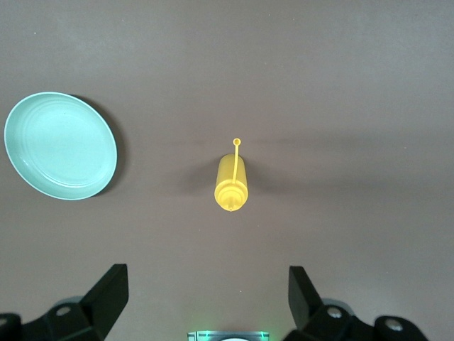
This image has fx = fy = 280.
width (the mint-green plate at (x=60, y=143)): 19.9cm
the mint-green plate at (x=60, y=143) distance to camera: 50.5cm
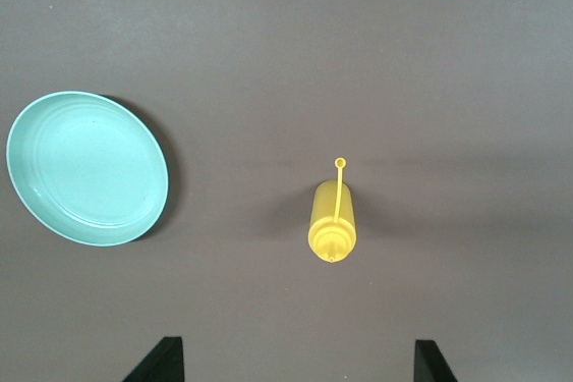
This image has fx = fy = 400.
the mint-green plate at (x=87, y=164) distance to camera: 50.5cm
